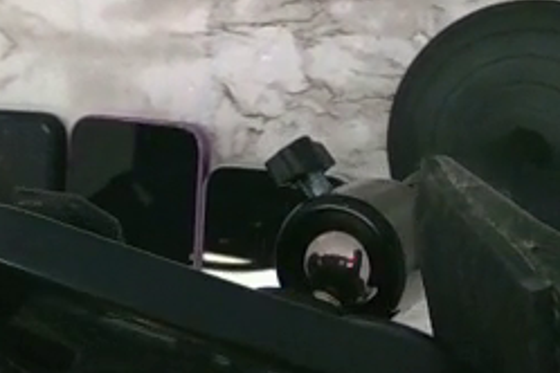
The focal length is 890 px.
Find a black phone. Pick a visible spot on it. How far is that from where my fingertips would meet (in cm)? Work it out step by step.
Where the fingertips would meet: at (212, 180), depth: about 14.9 cm
Black phone: at (248, 210), depth: about 37.9 cm
Forward = object depth - fingertip depth = 37.9 - 14.9 = 23.0 cm
Right of the fingertips: about 0.6 cm
Down from the fingertips: about 4.3 cm
Total distance = sqrt(forward^2 + right^2 + down^2) = sqrt(23.0^2 + 0.6^2 + 4.3^2) = 23.4 cm
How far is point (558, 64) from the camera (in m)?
0.332
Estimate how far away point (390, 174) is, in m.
0.360
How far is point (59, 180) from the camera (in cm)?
42.2
